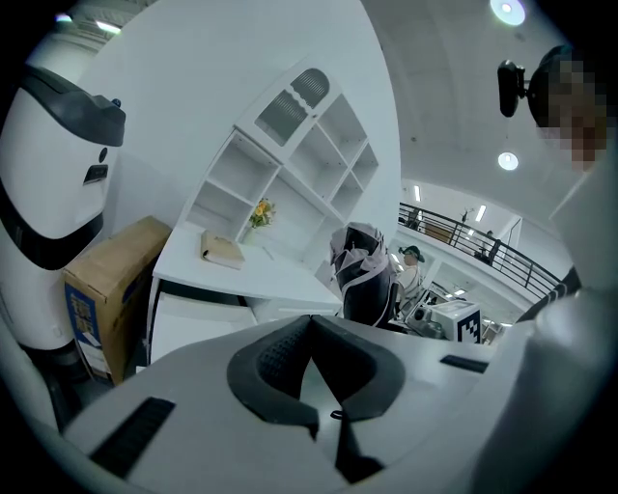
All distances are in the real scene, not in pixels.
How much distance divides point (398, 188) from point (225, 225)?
8.402 ft

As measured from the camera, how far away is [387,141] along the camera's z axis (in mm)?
1494

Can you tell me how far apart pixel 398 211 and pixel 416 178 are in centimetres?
361.9

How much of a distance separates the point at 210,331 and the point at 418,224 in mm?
6208

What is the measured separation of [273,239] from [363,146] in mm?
1067

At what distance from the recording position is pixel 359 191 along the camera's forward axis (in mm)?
1229

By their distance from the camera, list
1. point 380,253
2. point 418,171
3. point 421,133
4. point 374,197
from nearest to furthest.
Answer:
1. point 380,253
2. point 374,197
3. point 421,133
4. point 418,171

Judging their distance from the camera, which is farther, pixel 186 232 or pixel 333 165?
pixel 333 165

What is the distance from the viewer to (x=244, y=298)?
67.1 centimetres

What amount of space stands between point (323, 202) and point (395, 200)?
6.230 ft

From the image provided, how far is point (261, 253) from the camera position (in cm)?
97.8

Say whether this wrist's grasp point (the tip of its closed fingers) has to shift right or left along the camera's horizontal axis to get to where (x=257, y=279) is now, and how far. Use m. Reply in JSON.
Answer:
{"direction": "left", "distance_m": 0.240}

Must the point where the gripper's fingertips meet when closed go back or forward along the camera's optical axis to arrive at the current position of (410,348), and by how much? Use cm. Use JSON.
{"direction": "back", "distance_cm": 5.8}

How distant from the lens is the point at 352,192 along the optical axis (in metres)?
1.27

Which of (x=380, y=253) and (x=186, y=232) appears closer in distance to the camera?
(x=380, y=253)

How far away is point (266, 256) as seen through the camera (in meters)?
0.98

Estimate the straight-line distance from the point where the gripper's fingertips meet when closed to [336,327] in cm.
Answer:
2.4

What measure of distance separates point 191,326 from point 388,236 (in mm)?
3015

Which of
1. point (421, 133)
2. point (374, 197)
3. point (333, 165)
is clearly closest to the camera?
point (333, 165)

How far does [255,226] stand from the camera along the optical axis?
0.92m

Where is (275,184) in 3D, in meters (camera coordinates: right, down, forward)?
(-0.250, -0.447, 0.993)

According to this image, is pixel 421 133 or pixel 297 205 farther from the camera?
pixel 421 133

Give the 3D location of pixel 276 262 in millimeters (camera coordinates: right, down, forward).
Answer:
(-231, 115, 983)

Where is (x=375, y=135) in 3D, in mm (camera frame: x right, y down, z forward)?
(727, -1246, 1322)

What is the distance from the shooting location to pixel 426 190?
4537 millimetres

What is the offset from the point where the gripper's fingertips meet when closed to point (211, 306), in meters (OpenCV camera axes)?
(-0.374, 0.171, 0.351)

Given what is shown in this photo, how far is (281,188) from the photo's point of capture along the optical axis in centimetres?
103.5
